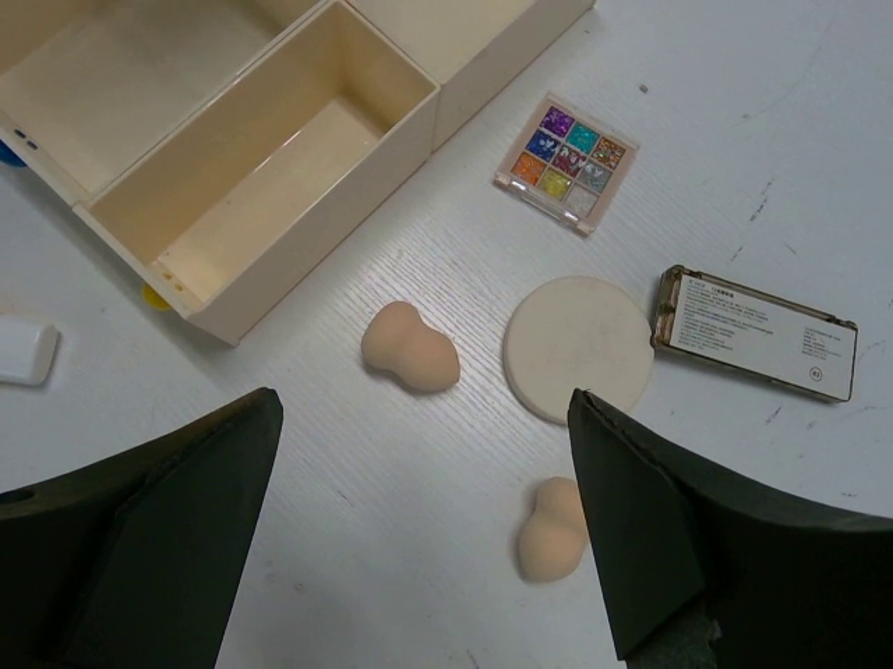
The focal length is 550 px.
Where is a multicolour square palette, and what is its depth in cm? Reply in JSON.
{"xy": [565, 166], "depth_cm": 34.6}
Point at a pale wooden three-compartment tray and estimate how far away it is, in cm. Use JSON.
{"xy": [221, 135], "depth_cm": 28.1}
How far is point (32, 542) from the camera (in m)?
0.06
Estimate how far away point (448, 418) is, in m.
0.31
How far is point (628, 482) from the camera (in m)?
0.10
